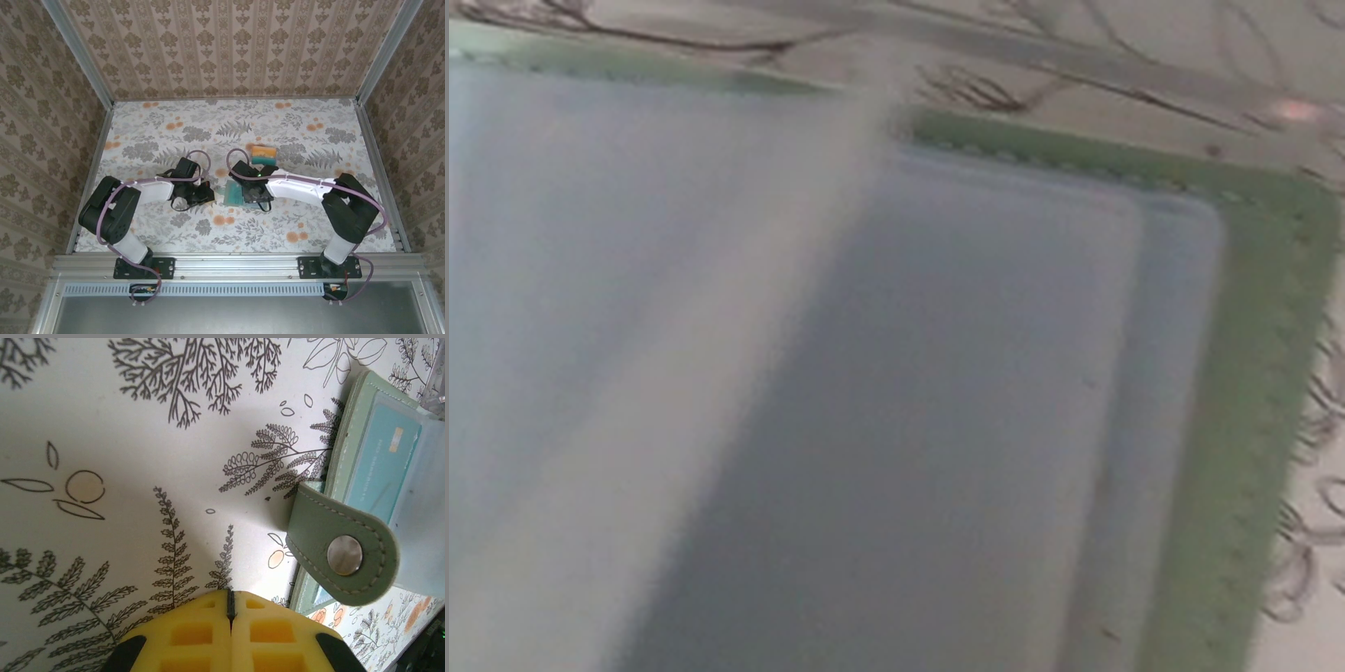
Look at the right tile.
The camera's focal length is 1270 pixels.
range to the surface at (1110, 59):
4.8 inches
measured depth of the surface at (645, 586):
4.7 inches
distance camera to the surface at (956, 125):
4.8 inches
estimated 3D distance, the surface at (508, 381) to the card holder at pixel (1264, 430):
2.9 inches
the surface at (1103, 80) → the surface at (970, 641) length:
2.2 inches
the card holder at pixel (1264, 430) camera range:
5.0 inches
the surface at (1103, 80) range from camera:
4.8 inches
